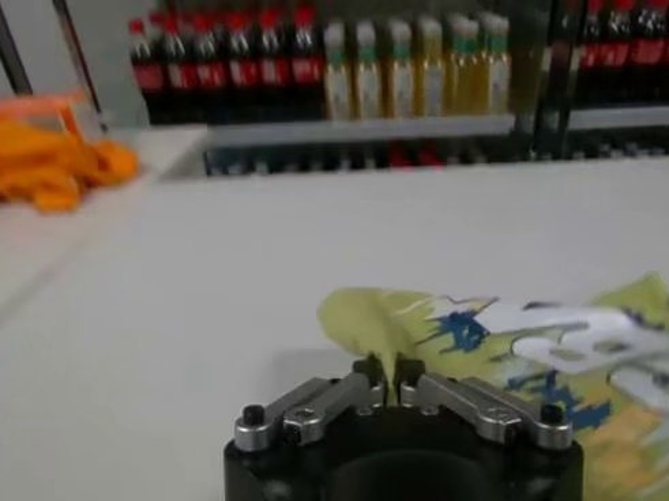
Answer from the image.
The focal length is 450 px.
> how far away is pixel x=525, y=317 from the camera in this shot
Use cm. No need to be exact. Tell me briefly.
Depth: 30 cm.
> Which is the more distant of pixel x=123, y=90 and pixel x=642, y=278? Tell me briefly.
Looks like pixel x=123, y=90.
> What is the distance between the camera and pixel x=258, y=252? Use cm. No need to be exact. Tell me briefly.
Approximately 43 cm.
